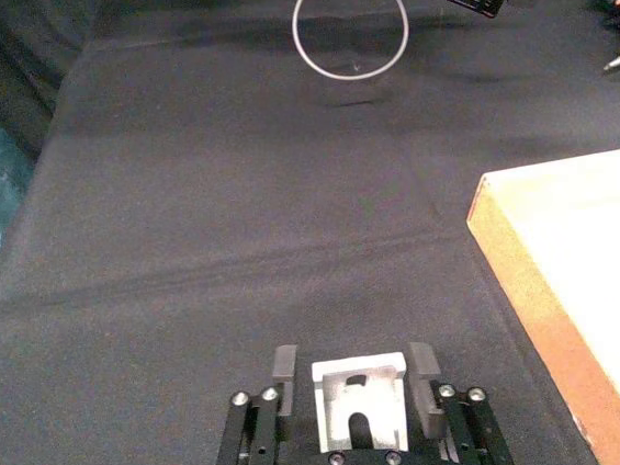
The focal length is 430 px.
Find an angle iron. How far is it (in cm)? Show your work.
Location: (356, 398)
Edges: (315, 403), (404, 401)
Size in pixels = sqrt((404 - 315)^2 + (403 - 401)^2) = 89 px
Actual size ≈ 3.5 cm
Depth = focal length * actual size / size in pixels = 430 * 3.5 / 89 = 16.9 cm
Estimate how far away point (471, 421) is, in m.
0.13
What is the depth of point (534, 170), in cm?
23.2
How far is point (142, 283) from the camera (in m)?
0.23
